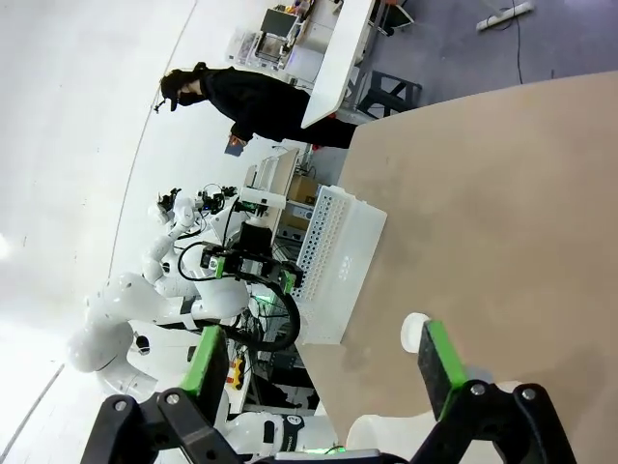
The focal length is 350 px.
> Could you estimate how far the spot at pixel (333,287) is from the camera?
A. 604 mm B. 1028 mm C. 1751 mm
A
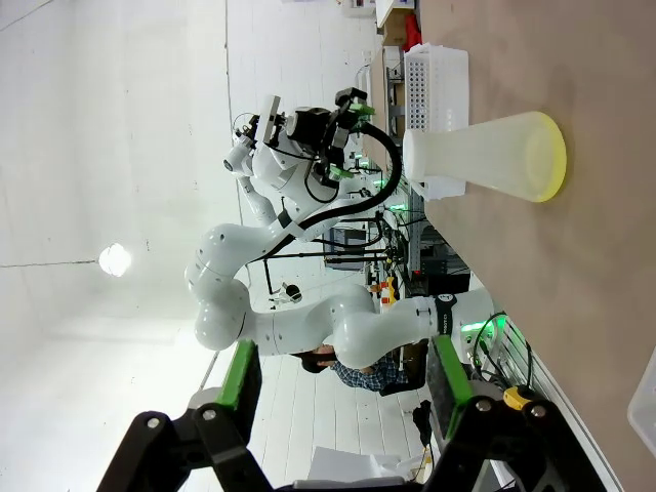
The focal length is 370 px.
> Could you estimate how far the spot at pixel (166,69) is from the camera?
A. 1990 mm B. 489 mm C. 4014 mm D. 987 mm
C
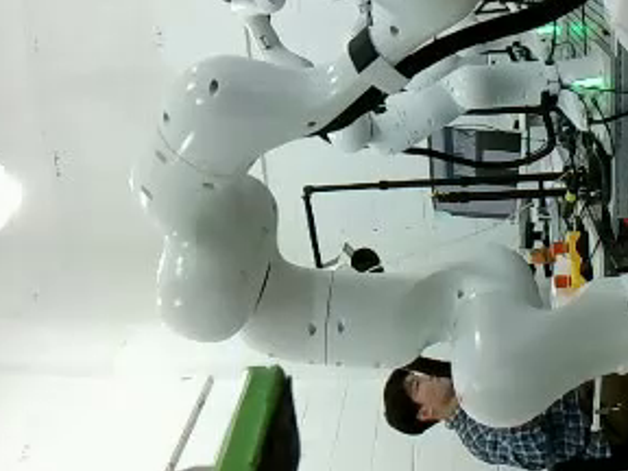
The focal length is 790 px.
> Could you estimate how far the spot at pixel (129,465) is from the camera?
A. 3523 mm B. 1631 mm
A
